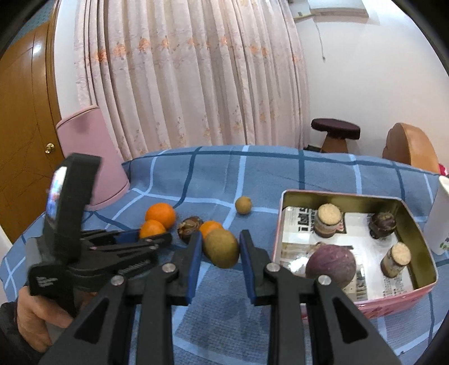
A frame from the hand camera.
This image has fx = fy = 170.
I'd like to know the width of the small yellow-brown fruit seen at <220, 246>.
[A] 2.1 cm
[B] 0.5 cm
[C] 1.1 cm
A
Given the dark brown fruit seen at <190, 225> and the small yellow-brown fruit seen at <220, 246>, return the one closer to the camera.
[A] the small yellow-brown fruit
[B] the dark brown fruit
A
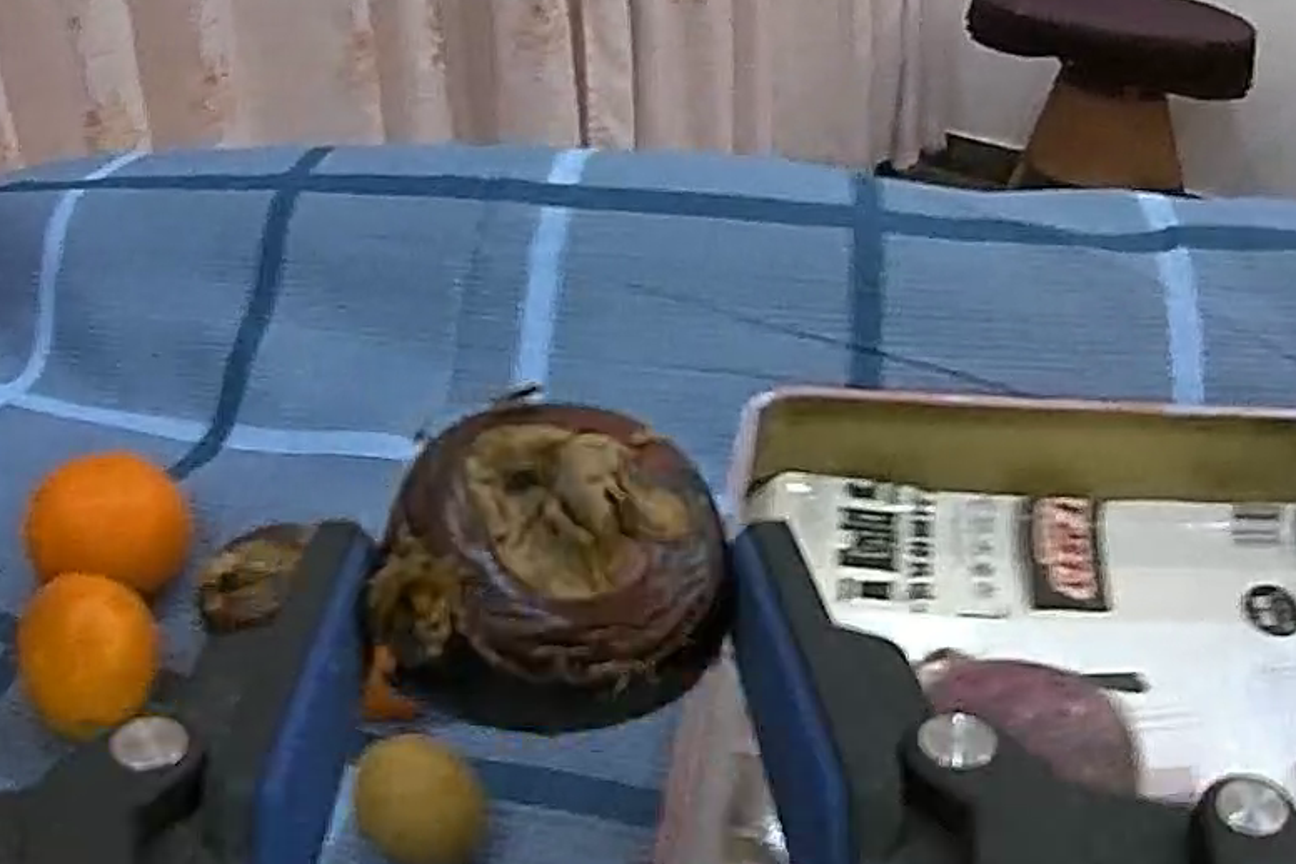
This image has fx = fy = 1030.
I'd like to know the width of the dark wrinkled fruit seen at <552, 562>.
[A] 3.8 cm
[B] 6.2 cm
A
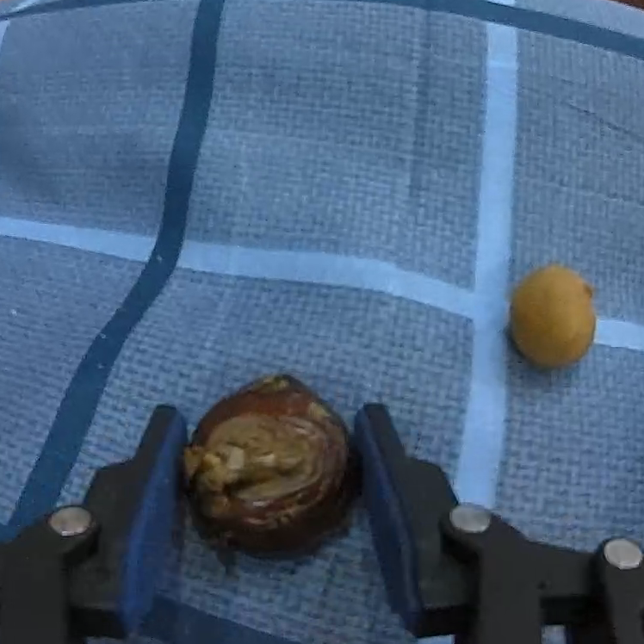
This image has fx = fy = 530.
I'd like to know the width of the dark brown wrinkled fruit seen at <269, 459>.
[A] 3.5 cm
[B] 5.8 cm
A
